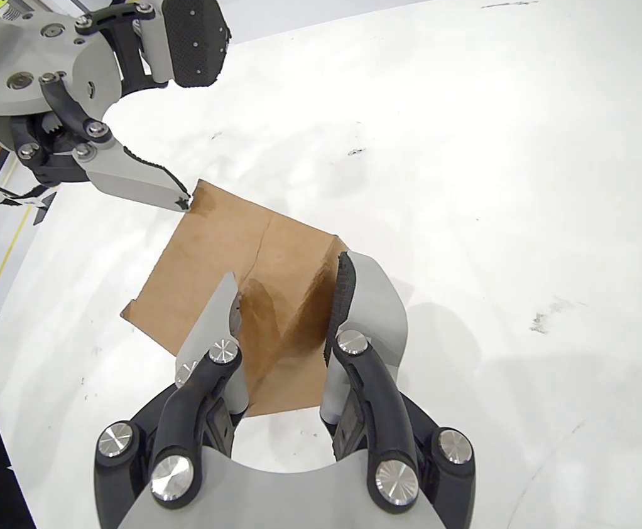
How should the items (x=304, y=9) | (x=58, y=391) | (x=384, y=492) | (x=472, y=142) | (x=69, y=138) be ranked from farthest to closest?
(x=304, y=9), (x=58, y=391), (x=472, y=142), (x=69, y=138), (x=384, y=492)

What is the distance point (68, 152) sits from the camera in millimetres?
131

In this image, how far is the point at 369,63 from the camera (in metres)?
0.252

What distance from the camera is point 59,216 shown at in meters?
0.457

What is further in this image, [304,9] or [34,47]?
[304,9]

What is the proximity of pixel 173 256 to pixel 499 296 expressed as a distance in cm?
16.3

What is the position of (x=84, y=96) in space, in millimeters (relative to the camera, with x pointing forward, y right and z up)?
(142, -121, 86)

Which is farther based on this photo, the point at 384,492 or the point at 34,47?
the point at 34,47

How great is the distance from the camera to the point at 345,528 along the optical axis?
0.050 metres

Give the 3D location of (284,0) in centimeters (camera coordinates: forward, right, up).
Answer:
(154.7, -19.6, 139.0)

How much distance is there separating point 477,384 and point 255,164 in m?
0.240

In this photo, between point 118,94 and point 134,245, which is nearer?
point 118,94

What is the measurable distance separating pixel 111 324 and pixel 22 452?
0.660ft

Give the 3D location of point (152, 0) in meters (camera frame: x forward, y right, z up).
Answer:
(0.152, -0.091, 0.144)

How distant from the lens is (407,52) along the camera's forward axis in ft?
0.782

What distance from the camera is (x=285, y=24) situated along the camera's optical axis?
1.468 meters

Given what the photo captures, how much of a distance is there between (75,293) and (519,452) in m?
0.461

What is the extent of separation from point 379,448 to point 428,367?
109mm

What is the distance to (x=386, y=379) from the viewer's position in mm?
75

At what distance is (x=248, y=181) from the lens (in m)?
0.271

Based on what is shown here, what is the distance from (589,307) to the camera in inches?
5.47

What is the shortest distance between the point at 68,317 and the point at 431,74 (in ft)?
1.498

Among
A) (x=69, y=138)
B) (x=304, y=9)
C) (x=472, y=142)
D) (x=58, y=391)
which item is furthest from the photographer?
(x=304, y=9)
